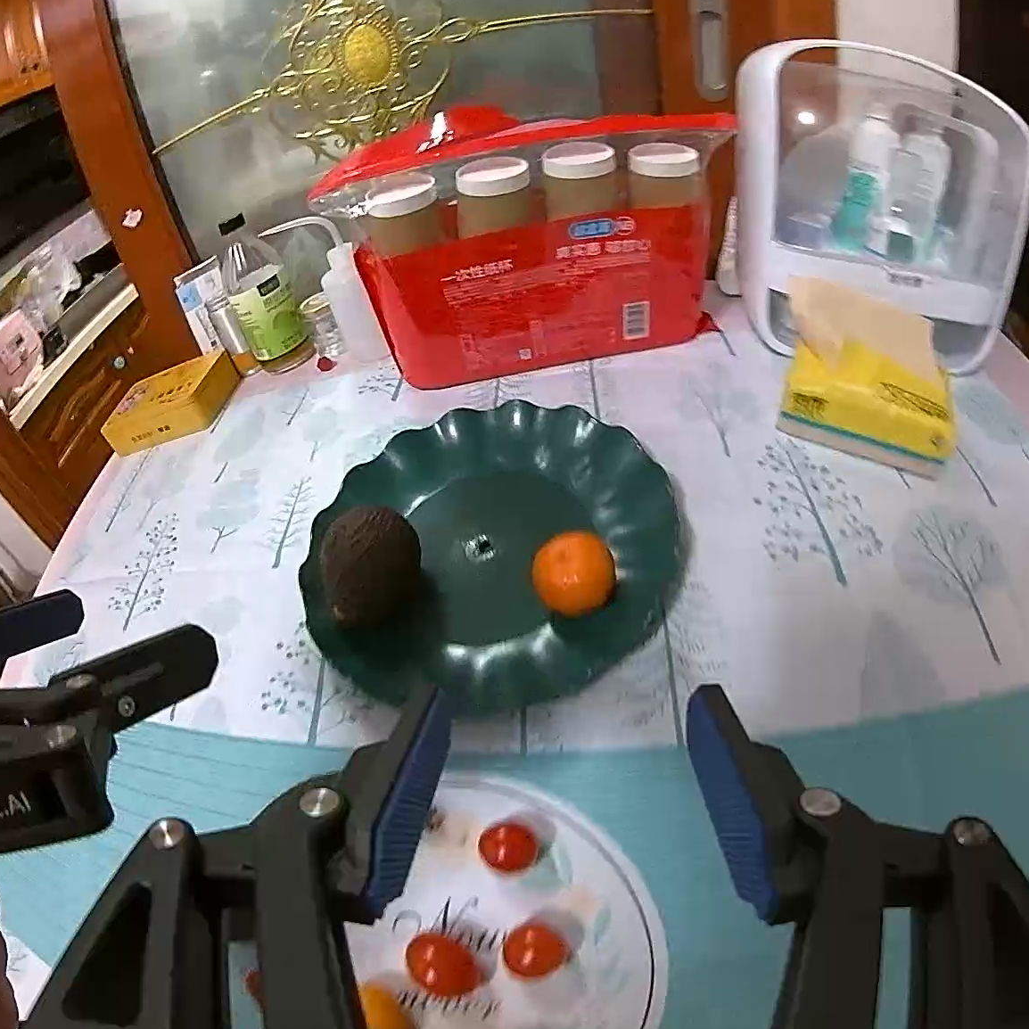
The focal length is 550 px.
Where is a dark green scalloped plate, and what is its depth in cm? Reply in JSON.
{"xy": [483, 485], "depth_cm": 37.6}
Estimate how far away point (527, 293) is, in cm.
39.7
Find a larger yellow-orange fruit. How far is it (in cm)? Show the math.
Pixel: (572, 570)
Opposite edges: (534, 589), (612, 558)
Size in the image = √((612 − 534)² + (589 − 558)²) = 84 px
True size ≈ 4.5 cm
Distance = focal length × true size / size in the image = 550 × 4.5 / 84 = 29.5 cm
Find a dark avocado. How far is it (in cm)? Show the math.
Pixel: (369, 546)
Opposite edges: (370, 507), (370, 626)
Size in the image = 626 − 507 = 119 px
True size ≈ 6.8 cm
Distance = focal length × true size / size in the image = 550 × 6.8 / 119 = 31.4 cm
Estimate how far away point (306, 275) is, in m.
0.50
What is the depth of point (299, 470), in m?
0.43
